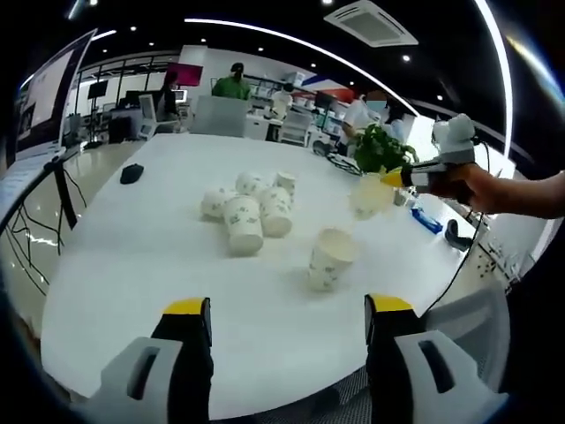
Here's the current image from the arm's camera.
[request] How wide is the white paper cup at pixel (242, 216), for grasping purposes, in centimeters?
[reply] I'd say 5.5 centimeters.
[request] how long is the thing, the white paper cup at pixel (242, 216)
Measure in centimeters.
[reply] 10.8 centimeters end to end.
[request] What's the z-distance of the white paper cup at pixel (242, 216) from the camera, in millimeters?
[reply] About 302 millimeters.
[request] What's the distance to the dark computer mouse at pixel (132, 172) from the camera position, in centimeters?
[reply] Looks like 38.4 centimeters.
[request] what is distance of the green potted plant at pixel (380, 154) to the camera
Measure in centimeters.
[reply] That's 70.8 centimeters.
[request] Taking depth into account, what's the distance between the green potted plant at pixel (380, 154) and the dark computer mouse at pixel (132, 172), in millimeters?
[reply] Close to 909 millimeters.
